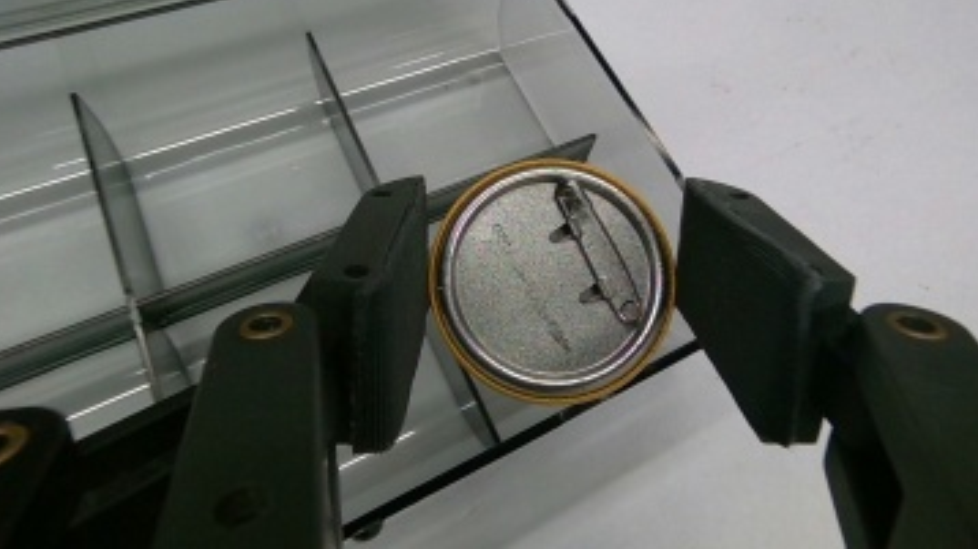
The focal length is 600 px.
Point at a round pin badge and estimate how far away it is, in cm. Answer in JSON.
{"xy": [553, 285], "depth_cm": 9.8}
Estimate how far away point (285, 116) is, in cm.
17.7
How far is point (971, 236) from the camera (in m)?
0.20
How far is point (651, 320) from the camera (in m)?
0.10
